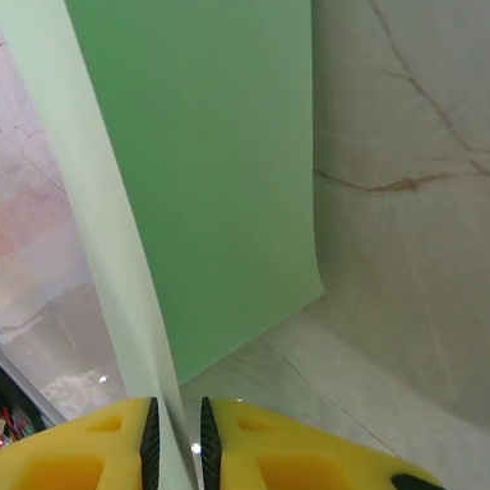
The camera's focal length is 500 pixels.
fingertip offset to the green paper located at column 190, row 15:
Right: 0.0 inches, then up: 2.7 inches, then forward: 0.2 inches.
